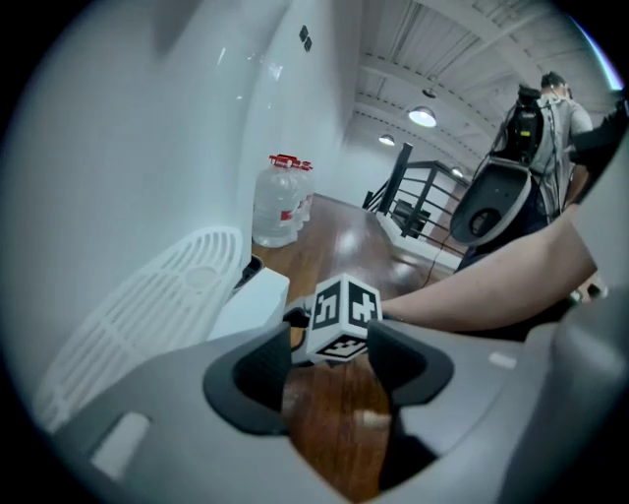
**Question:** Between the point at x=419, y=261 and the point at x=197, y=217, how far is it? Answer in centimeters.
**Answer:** 153.9 cm.

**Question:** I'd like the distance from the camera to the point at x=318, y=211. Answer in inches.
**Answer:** 62.3 in.

